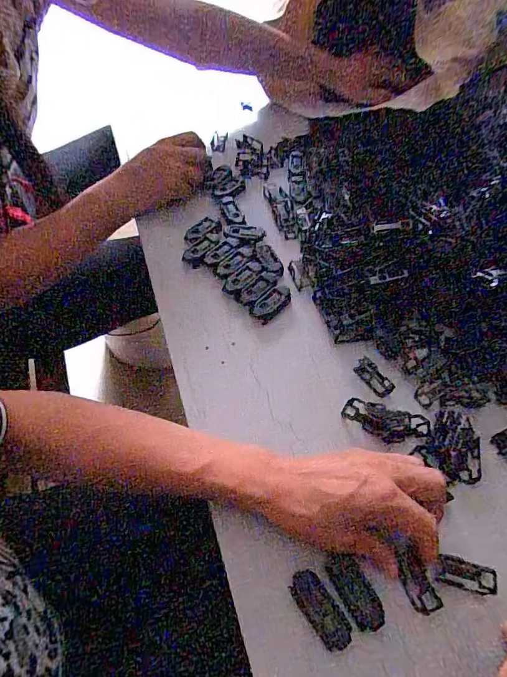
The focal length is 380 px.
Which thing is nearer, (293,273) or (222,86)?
(293,273)

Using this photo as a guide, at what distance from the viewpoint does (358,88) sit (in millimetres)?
649

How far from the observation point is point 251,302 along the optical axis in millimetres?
407

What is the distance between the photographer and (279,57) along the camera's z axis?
60.9cm

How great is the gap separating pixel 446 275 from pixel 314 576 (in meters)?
0.298

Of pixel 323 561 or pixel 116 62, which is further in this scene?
pixel 116 62

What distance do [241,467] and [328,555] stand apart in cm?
9.0

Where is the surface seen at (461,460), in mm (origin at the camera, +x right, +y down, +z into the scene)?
(176, 103, 324)

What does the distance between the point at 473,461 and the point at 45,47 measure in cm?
79.1

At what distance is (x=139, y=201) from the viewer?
0.487 m

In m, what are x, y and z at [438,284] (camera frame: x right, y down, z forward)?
(0.185, -0.054, 0.383)

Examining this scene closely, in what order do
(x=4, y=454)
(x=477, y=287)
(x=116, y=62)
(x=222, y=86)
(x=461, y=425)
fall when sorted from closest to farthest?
(x=4, y=454), (x=461, y=425), (x=477, y=287), (x=116, y=62), (x=222, y=86)

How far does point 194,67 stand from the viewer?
2.010 feet

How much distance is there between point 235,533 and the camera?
28.4 centimetres

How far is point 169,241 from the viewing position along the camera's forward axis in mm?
455

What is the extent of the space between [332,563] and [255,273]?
28.4 centimetres

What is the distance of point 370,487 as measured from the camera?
0.839 ft

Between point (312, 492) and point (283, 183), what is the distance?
401mm

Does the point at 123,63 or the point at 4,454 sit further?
the point at 123,63

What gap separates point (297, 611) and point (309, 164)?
508 millimetres

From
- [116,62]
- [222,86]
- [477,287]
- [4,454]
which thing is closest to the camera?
[4,454]

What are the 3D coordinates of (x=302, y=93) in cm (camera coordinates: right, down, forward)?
(8.4, -42.0, 65.7)

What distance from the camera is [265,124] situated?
0.696m
